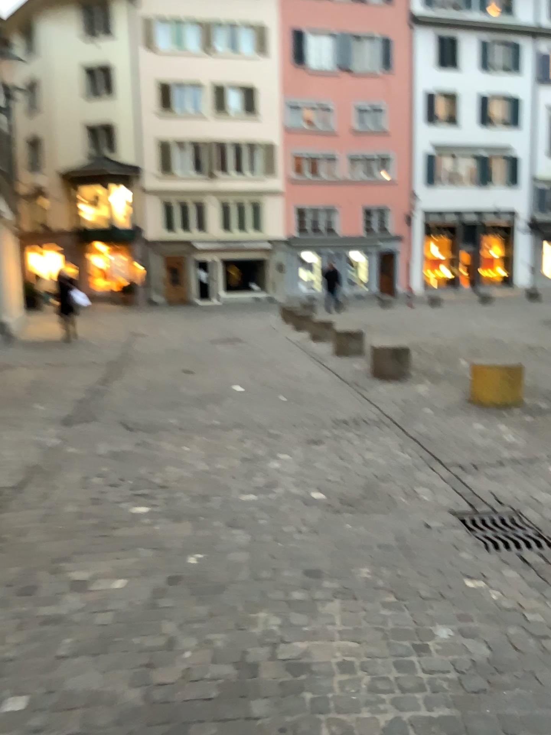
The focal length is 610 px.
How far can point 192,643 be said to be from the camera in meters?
2.19

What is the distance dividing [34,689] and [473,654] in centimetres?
147

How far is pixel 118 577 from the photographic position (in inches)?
107

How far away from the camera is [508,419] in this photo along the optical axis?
16.3 feet

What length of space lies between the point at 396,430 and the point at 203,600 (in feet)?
8.87

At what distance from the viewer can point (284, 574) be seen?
8.77 feet

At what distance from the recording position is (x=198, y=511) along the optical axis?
342 centimetres

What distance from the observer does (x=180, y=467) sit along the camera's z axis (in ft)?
13.6

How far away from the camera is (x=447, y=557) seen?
283 centimetres

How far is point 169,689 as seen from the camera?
1944 millimetres

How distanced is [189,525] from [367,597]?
1127mm

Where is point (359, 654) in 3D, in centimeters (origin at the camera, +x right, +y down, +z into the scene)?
(29, 101, 210)

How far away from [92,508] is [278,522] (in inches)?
44.0

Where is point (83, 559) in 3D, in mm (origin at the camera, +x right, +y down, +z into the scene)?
(-908, 952, 2908)

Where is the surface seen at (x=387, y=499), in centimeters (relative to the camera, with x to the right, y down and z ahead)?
(66, 81, 356)

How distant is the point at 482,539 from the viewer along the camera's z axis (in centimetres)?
302
